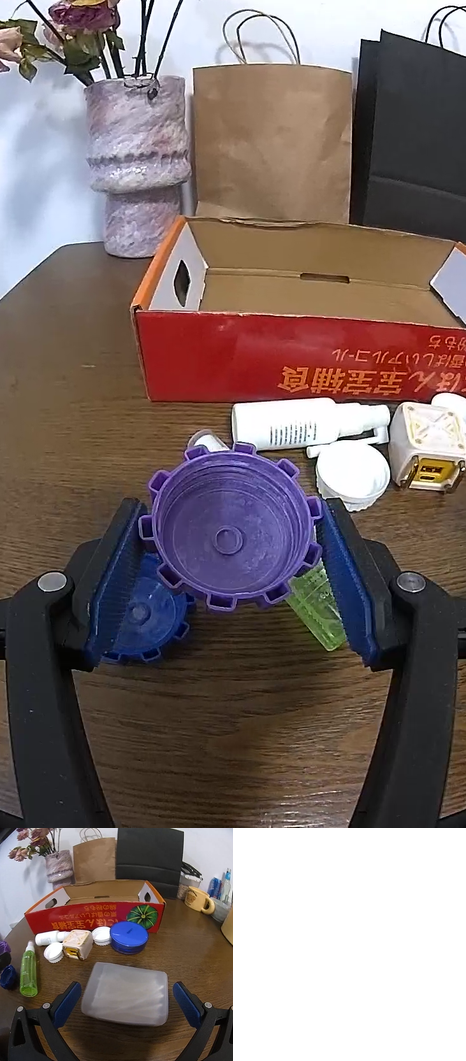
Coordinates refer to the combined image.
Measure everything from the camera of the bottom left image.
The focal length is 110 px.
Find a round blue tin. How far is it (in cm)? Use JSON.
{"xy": [129, 937], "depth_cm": 17.2}
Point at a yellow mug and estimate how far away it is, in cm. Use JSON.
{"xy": [199, 901], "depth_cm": 32.0}
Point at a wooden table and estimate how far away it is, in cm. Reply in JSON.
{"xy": [192, 953], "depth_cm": 19.1}
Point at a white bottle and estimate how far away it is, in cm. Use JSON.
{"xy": [48, 938], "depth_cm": 17.9}
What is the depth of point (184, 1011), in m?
0.08
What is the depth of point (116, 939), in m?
0.17
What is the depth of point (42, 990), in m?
0.13
